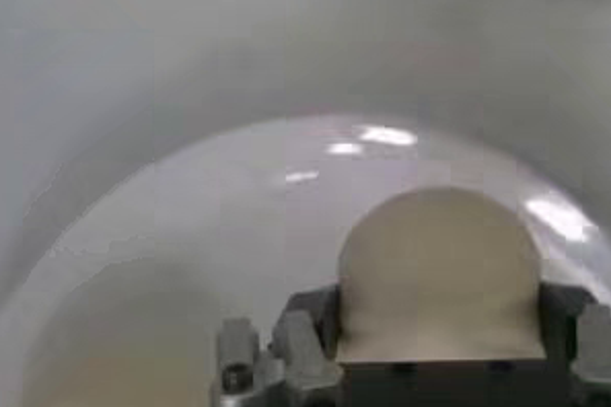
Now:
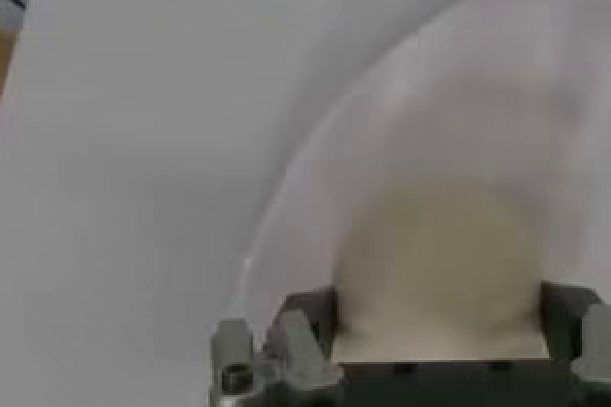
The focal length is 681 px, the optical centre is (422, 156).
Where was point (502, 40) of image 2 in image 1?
[168, 206]
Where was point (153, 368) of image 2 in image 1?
out of view
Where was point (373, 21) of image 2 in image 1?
[69, 195]
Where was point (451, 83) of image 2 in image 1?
[128, 246]
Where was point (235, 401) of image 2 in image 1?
on the gripper
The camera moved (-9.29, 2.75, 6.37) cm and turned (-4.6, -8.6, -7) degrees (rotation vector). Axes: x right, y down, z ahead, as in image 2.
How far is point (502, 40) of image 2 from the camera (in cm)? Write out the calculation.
Same point in image 1: (168, 206)
Lens distortion: small
Corrected for the turn = (168, 206) rotated by (4.6, 8.6, 7) degrees = (278, 126)
Shift in x = 278 - 502 = -224 px
Pixels from centre = 278 - 422 = -144 px
Depth = (focal length · move right - pixels from centre · move ahead) / shift = (681 · (-9.29) - (-144) · 6.37) / (-224) = (-6326.49 - (-917.28)) / (-224) = -5409.21 / (-224) = 24.1 cm
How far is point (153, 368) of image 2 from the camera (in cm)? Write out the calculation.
Same point in image 1: out of view, so can't triangulate
Depth ≈ 25.8 cm
